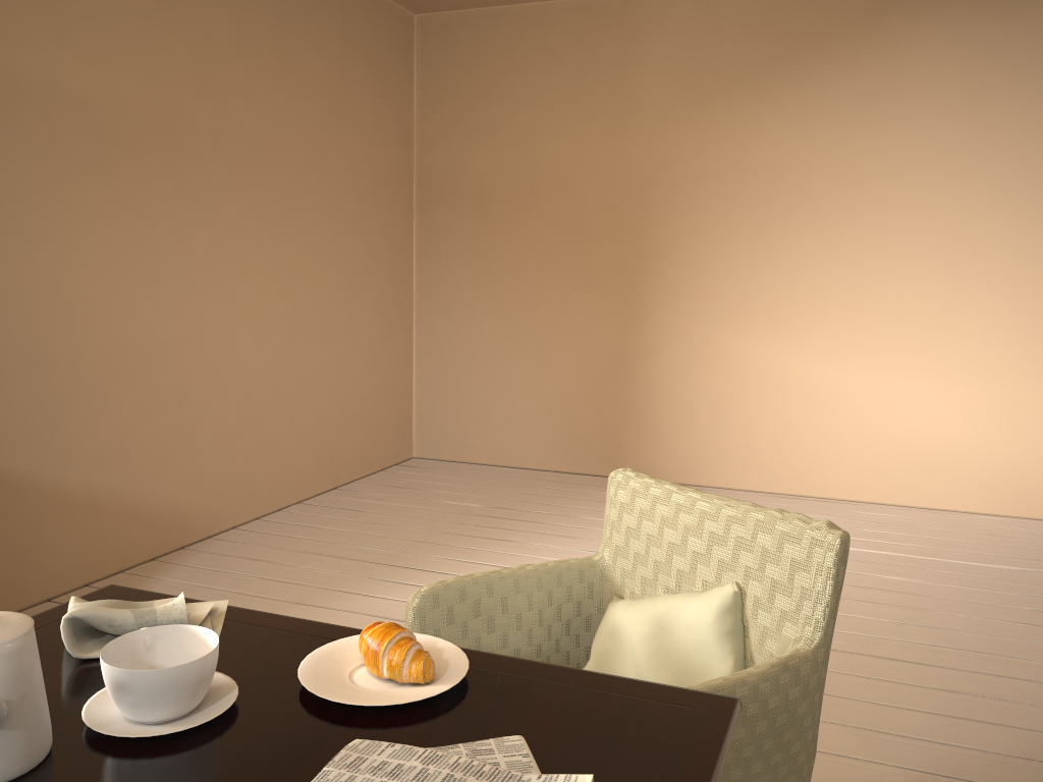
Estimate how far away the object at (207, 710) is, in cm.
95.6
